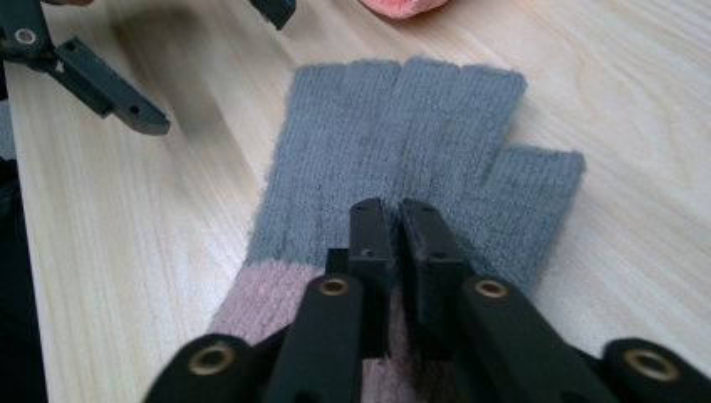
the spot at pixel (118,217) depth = 16.7 centimeters
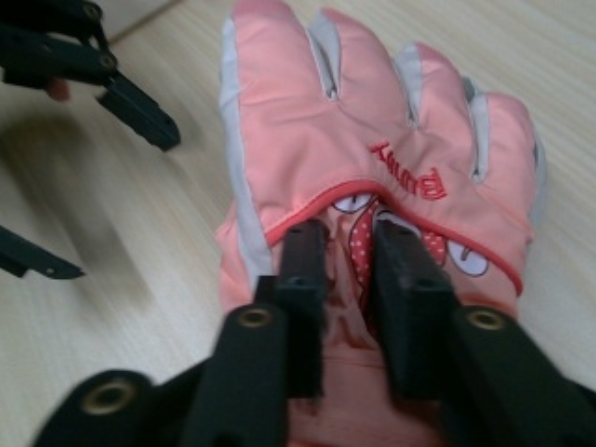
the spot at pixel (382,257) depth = 9.0 centimeters
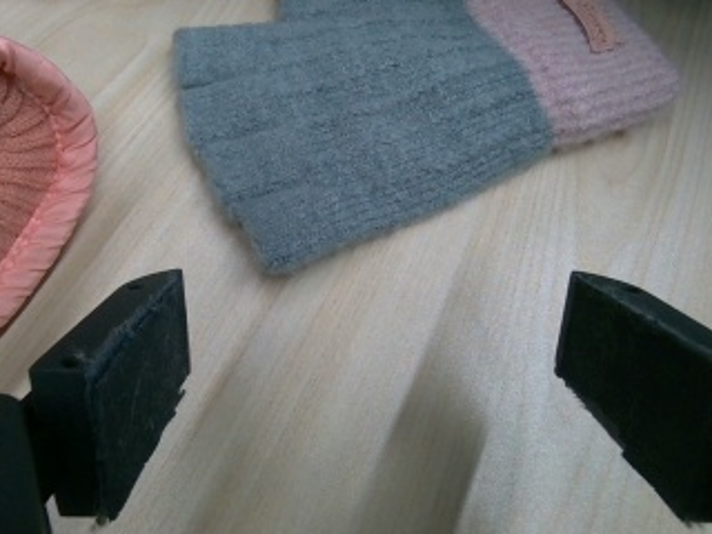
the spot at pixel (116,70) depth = 15.4 centimeters
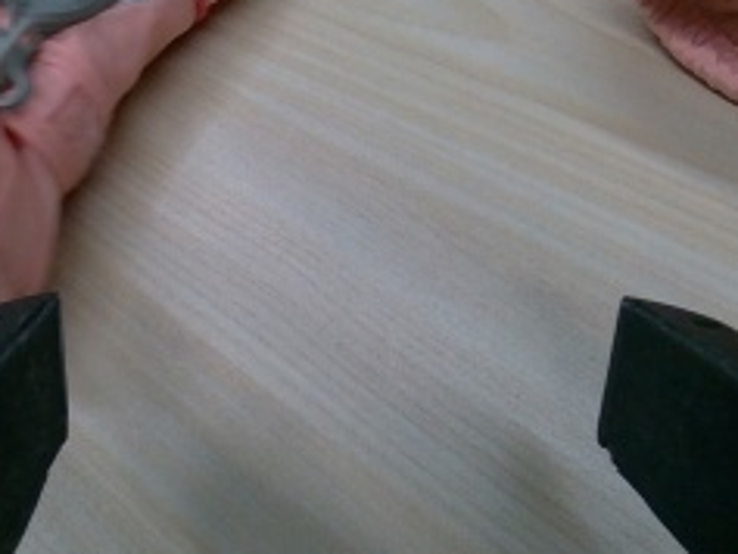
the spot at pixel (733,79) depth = 15.8 centimeters
